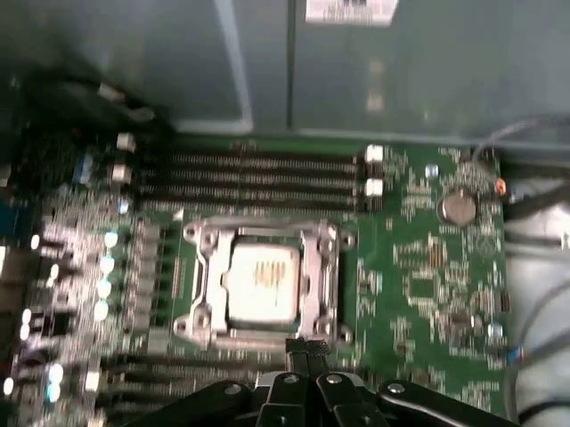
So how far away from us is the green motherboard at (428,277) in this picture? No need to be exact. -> About 210 mm.
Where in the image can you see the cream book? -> No cream book in view.
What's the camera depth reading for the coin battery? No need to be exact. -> About 211 mm.
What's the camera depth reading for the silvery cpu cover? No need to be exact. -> About 204 mm.
